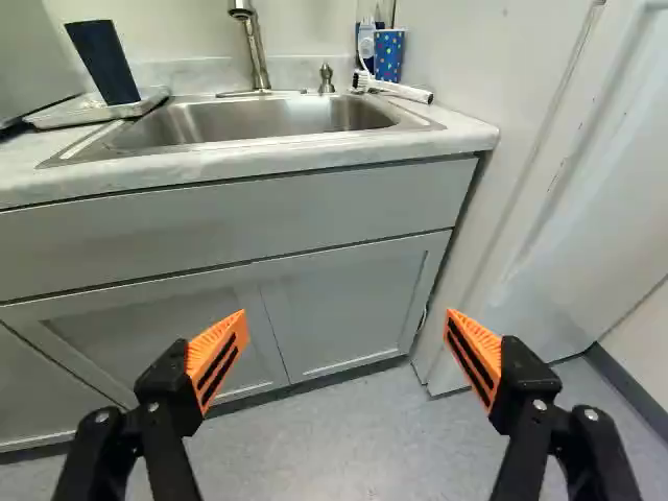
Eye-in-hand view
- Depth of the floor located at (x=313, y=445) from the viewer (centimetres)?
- Roughly 62.2 centimetres.
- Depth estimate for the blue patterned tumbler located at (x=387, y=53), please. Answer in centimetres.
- It's 60.9 centimetres away.
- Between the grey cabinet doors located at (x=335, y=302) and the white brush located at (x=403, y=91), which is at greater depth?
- Probably the white brush.
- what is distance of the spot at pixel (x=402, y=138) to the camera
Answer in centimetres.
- Close to 36.5 centimetres.
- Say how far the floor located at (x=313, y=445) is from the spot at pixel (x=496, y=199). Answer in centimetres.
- 67.8 centimetres
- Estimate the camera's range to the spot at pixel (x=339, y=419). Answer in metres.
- The camera is 0.668 metres from the spot at pixel (x=339, y=419).
